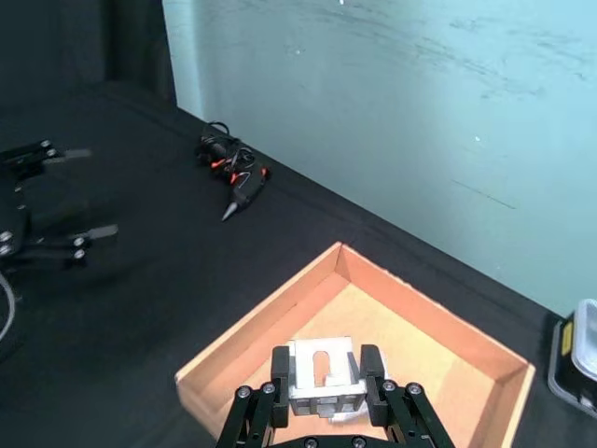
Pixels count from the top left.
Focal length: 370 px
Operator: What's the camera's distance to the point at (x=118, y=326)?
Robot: 0.318 metres
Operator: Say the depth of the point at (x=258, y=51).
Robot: 0.849 metres
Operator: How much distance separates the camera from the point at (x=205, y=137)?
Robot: 0.489 metres
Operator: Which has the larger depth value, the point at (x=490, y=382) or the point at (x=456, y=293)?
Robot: the point at (x=456, y=293)
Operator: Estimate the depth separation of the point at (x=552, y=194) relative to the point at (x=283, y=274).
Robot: 0.203 metres
